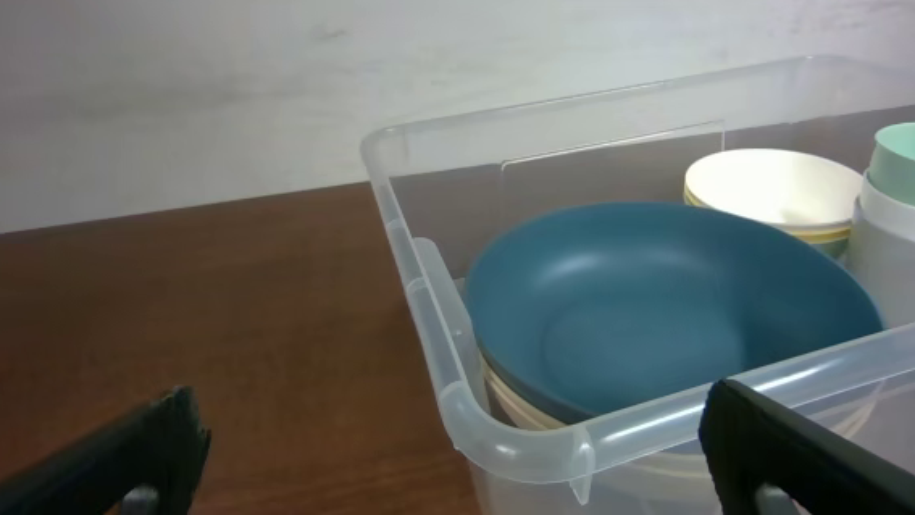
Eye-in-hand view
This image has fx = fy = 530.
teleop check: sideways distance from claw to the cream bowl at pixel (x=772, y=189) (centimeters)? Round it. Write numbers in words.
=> Right by twenty-five centimetres.
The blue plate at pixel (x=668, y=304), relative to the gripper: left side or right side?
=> Right.
